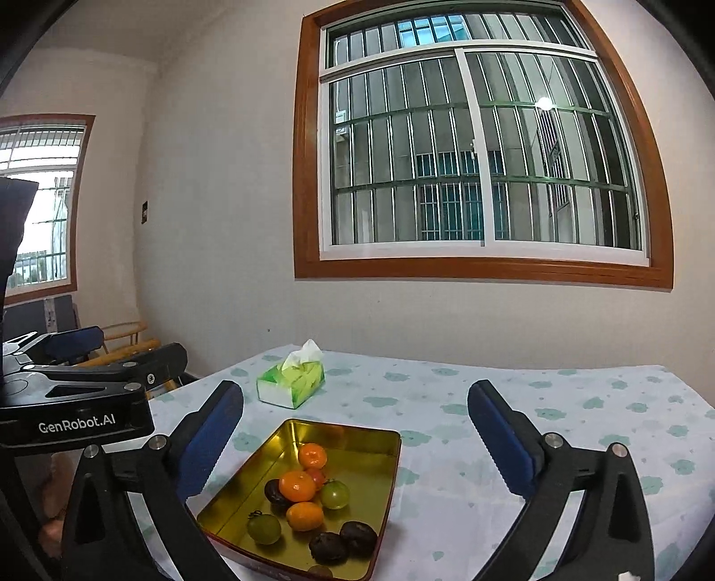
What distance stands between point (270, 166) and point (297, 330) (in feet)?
2.521

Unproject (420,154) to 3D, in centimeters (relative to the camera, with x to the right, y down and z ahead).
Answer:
(27.7, -64.5, 104.3)

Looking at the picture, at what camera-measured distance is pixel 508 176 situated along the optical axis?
0.890 m

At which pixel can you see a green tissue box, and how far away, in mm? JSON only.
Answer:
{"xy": [292, 382], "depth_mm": 515}

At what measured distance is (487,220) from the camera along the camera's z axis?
0.866m

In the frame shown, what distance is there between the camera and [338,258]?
1078mm

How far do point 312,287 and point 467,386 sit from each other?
73.7 cm

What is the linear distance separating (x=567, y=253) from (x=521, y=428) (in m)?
0.956

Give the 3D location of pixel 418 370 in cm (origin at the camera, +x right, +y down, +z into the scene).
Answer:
(15.9, 16.9, 67.5)

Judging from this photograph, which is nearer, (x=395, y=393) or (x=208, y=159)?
(x=395, y=393)

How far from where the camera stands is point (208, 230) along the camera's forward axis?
1384mm

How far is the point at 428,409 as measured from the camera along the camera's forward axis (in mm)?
487

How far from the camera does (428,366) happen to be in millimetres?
693

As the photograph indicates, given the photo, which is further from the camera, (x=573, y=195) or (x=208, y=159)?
(x=208, y=159)

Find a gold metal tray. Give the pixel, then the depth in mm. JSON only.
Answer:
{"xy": [367, 436], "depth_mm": 359}

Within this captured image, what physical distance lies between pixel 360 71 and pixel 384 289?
1.135m

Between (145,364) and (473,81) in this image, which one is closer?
(145,364)

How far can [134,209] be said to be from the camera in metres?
1.983

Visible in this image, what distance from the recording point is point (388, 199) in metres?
1.147
